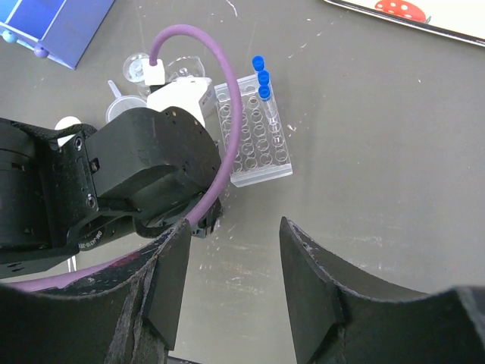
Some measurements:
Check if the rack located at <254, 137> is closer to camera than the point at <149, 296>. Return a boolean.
False
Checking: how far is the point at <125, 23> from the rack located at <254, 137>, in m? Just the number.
0.302
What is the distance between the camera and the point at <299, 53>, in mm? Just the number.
413
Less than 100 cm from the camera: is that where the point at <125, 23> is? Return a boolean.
True
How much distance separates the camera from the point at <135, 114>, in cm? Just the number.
15.4
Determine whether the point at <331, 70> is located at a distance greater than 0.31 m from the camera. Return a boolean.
True
